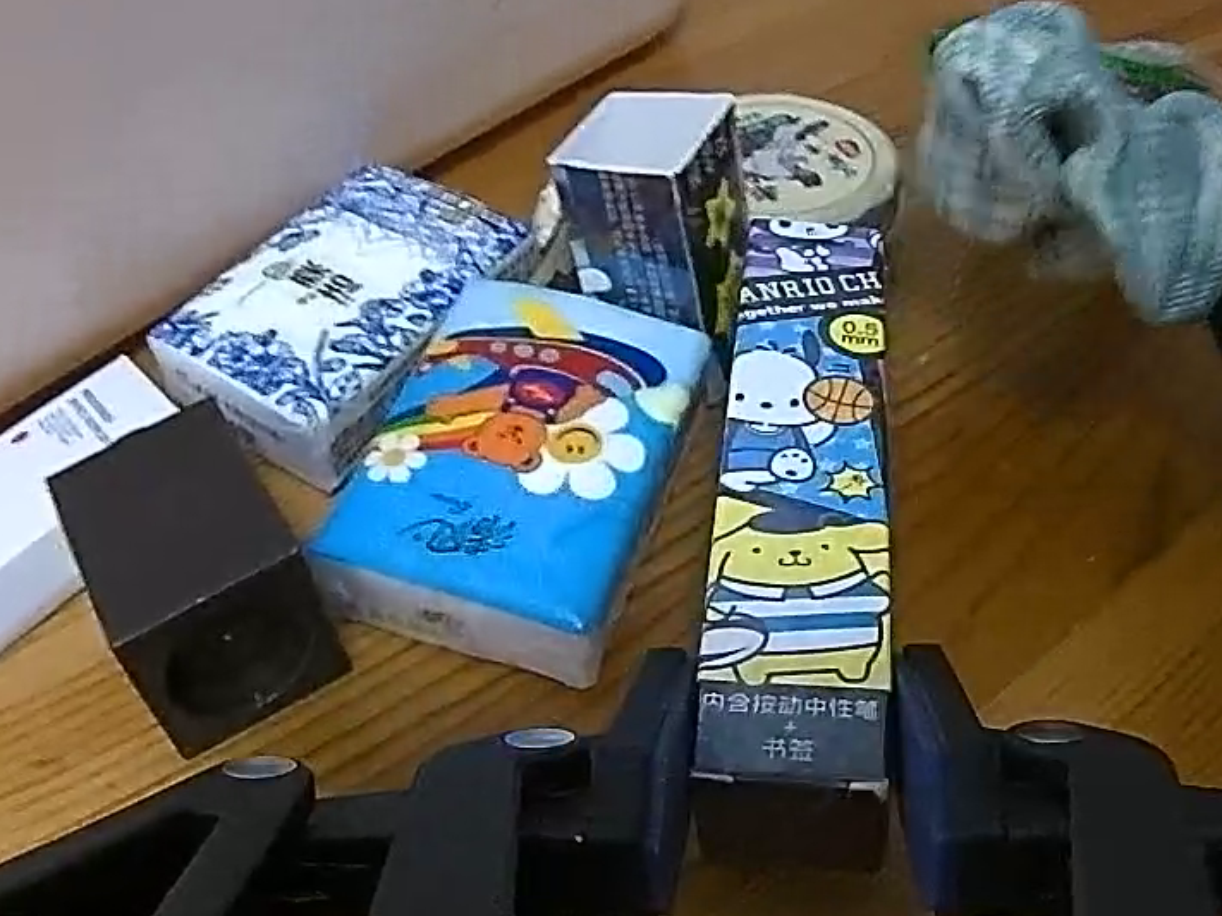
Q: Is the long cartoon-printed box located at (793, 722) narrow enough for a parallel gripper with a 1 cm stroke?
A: No.
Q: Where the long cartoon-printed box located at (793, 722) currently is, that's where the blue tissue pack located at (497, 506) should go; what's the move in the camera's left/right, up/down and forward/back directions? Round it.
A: Right 4 cm, down 2 cm and back 6 cm.
